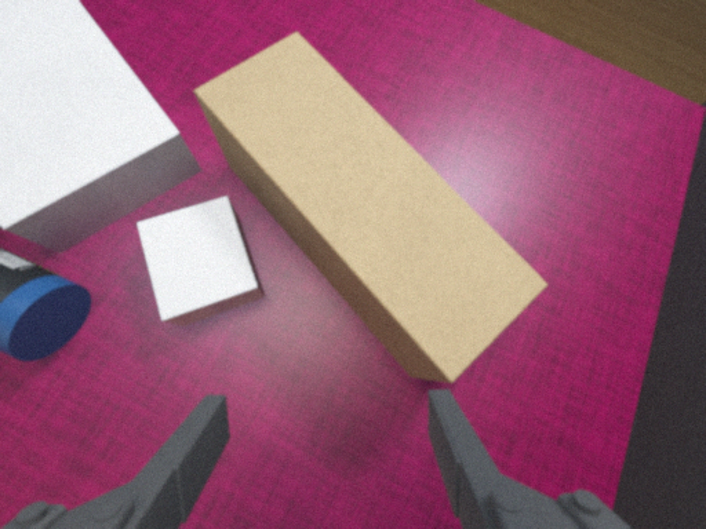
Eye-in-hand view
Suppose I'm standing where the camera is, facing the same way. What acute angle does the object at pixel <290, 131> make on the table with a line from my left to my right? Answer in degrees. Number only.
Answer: 49
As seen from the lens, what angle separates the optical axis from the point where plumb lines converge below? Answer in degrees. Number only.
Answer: 17
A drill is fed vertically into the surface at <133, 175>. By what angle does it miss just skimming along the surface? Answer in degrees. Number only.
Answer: 0
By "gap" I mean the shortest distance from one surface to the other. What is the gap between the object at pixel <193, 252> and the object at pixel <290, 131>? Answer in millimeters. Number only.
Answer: 22
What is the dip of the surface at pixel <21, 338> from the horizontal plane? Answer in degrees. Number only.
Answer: 90
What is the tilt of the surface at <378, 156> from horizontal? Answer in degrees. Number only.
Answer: 0
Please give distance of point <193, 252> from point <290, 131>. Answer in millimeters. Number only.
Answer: 111
